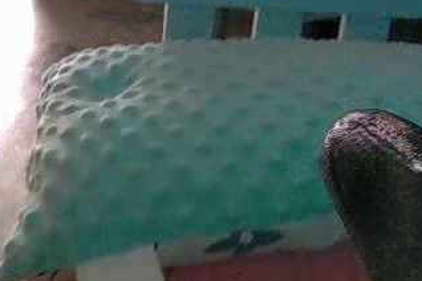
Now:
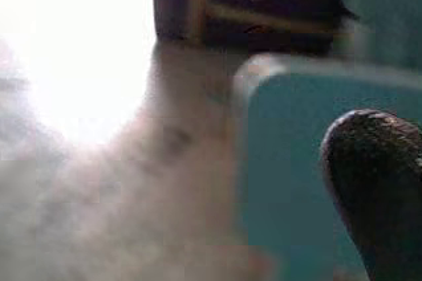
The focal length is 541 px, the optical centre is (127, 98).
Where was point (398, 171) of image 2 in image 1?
on the gripper
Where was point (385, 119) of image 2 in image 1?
on the gripper
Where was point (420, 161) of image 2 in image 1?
on the gripper
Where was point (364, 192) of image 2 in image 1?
on the gripper
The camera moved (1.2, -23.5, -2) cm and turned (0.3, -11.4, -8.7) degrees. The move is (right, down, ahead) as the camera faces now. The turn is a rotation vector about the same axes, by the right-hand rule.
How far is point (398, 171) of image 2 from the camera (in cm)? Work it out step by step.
Match in image 1: it moves with the camera, so can't triangulate
Depth by eye ≈ 8.3 cm
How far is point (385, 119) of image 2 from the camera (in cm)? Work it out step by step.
Match in image 1: it moves with the camera, so can't triangulate
Depth by eye ≈ 10.2 cm
